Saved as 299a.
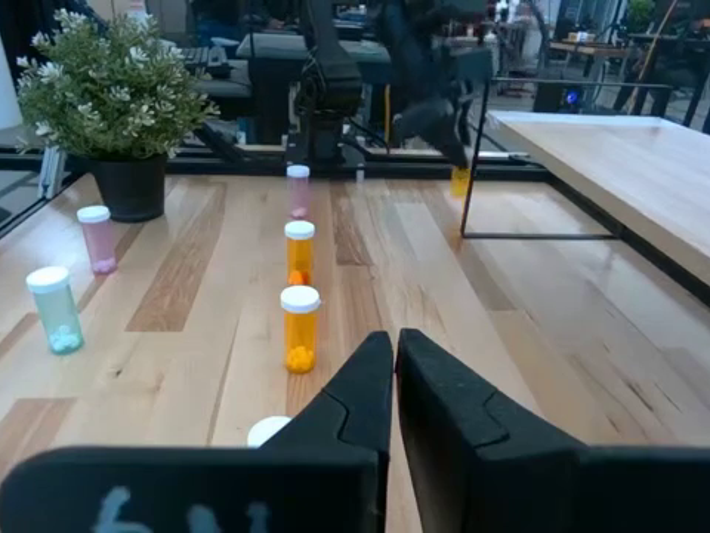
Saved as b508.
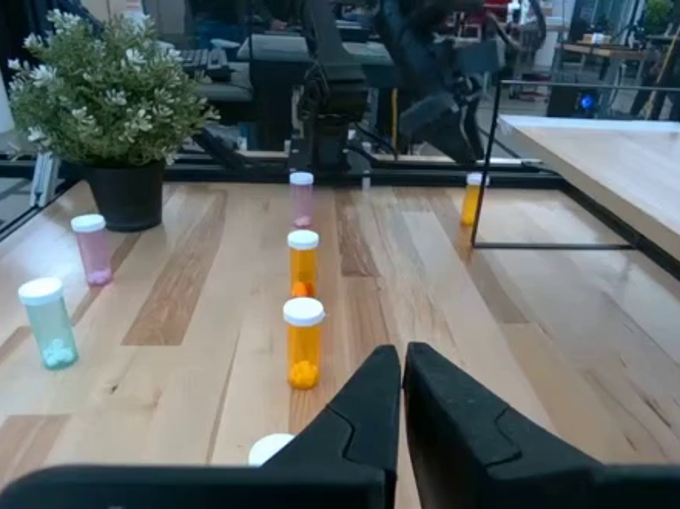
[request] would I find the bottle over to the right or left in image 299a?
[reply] Left
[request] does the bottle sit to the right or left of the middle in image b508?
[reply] Left
